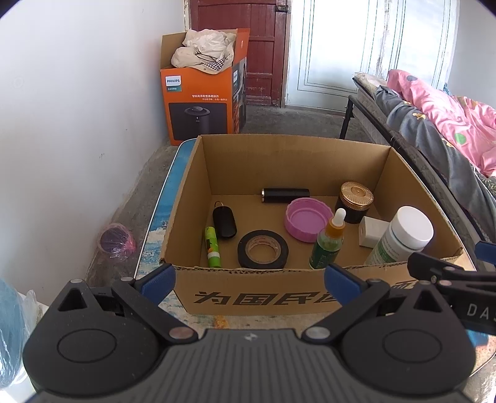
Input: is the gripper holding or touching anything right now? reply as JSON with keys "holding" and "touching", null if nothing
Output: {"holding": null, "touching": null}
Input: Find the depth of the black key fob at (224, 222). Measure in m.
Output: about 0.339 meters
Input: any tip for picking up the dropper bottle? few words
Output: Grip the body gently, keep it upright
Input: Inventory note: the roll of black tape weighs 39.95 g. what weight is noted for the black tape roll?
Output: The black tape roll is noted as weighing 39.95 g.
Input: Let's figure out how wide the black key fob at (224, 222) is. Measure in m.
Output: about 0.032 meters
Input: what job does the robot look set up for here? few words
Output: Picking or sorting small items in a cardboard box
